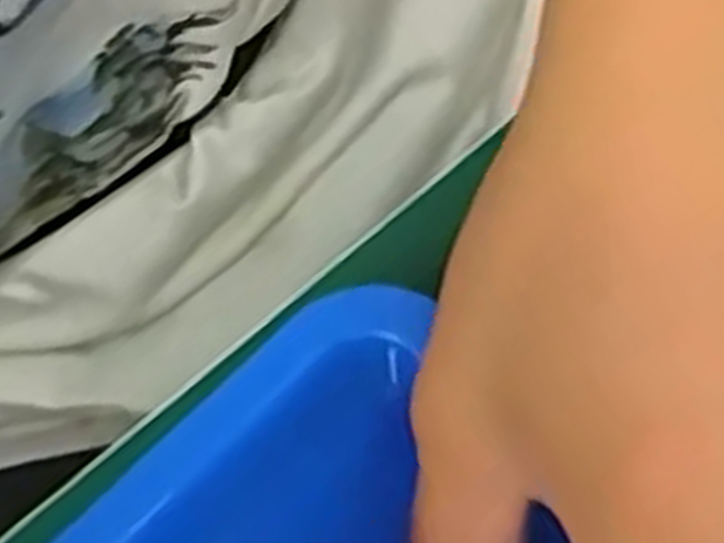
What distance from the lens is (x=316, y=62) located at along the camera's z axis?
0.362 m

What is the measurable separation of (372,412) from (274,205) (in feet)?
0.478

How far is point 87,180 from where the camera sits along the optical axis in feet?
1.085

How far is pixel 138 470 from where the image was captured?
0.245 metres

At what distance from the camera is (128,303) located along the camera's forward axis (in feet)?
1.187

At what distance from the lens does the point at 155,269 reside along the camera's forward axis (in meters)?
0.357

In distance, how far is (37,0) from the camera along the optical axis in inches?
10.53

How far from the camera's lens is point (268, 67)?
0.364m

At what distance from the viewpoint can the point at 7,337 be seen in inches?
14.81

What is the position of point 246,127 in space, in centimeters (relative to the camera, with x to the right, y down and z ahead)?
(-3.1, -4.2, 35.4)

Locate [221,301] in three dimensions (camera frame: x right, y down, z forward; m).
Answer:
(-0.038, 0.007, 0.368)

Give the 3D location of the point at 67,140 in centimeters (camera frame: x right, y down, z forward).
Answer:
(-7.0, -3.4, 31.7)

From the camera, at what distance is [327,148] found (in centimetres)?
37.7

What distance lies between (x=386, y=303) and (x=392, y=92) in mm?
156
